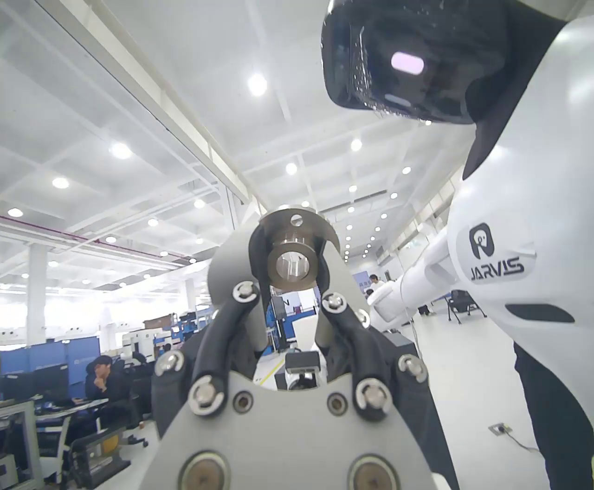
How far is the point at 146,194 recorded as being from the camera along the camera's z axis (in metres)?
5.13

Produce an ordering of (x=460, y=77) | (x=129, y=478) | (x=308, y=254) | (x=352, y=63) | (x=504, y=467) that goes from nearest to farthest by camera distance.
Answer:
(x=308, y=254)
(x=460, y=77)
(x=352, y=63)
(x=504, y=467)
(x=129, y=478)

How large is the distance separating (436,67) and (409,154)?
23.743 ft

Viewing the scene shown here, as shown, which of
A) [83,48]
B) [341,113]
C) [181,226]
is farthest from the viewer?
[181,226]

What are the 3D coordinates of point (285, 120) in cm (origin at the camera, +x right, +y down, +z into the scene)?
(-9.3, -270.6, 464.5)

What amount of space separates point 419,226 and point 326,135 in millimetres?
4973

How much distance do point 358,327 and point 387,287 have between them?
58.8cm

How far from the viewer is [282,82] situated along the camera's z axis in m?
3.95

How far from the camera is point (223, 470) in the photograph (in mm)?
48

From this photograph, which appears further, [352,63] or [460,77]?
[352,63]

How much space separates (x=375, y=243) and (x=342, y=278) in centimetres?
875.1

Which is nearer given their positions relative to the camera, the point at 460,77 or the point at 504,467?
the point at 460,77

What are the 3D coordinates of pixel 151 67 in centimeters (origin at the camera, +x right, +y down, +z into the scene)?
(-220.0, -289.6, 333.5)

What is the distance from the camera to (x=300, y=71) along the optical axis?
3819 mm

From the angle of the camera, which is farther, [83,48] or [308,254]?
[83,48]

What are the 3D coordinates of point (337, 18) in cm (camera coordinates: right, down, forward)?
(5.4, -26.0, 23.4)

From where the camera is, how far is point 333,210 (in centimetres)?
818.7

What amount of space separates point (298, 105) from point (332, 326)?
5186 mm

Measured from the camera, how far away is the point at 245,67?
3635 mm

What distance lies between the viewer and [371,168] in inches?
256.56

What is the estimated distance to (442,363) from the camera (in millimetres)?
2965

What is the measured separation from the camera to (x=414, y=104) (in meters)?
0.28

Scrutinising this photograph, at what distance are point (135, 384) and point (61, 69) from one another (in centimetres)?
490.2
